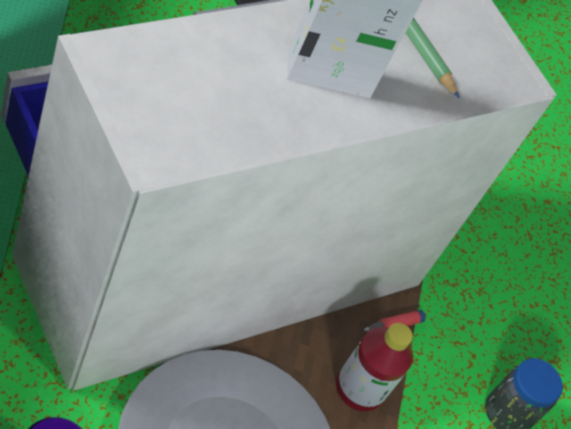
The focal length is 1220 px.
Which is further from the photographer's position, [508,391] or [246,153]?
[508,391]

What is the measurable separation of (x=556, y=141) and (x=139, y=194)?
97.1cm

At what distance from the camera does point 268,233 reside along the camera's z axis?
51.62 inches

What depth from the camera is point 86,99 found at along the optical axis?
3.816ft

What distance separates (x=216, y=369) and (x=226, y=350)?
0.027m

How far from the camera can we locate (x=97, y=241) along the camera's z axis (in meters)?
1.225

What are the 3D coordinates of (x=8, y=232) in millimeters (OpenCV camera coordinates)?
(-594, 39, 2617)

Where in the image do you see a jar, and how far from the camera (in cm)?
(524, 395), 150.2 cm

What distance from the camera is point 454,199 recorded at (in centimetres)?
146.7

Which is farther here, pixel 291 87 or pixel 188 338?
pixel 188 338

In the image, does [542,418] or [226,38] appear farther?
[542,418]

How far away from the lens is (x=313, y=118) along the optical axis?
123.0 cm

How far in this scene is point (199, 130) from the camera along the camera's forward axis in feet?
3.864

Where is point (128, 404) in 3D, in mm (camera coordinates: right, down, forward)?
(-183, 220, 1419)

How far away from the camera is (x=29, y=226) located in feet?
4.642

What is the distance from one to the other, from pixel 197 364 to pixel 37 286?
21.3 centimetres

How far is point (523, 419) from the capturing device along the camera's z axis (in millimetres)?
1530

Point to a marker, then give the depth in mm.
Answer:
(431, 56), 1309 mm

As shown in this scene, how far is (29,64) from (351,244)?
1.655 meters
